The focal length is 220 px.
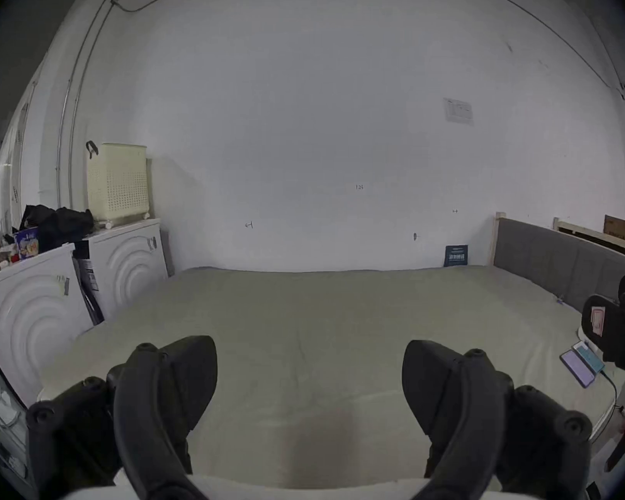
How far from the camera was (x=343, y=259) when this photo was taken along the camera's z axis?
1.253m

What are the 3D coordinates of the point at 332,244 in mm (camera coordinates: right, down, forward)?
(115, -34, 1237)

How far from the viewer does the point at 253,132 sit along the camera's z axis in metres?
1.110

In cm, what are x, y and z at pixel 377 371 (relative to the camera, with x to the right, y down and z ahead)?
(16.4, 30.6, 48.2)

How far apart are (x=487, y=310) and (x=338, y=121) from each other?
1.158 meters

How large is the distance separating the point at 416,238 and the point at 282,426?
1.161 m

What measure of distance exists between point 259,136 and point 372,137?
0.633m

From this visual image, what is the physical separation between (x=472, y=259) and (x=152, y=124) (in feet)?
7.840

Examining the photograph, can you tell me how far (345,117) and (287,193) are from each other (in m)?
0.537

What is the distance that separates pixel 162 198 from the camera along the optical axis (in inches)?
49.06

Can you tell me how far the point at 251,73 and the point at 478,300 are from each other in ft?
5.545

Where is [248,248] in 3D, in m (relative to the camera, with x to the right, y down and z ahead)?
(-0.387, -0.007, 1.283)

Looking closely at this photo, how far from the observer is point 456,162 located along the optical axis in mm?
1059

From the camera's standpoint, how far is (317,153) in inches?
44.12

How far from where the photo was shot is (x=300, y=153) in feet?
3.697

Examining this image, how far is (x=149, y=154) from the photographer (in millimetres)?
1173

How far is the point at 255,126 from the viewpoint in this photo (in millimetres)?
1101

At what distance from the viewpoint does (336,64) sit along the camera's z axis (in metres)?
0.967
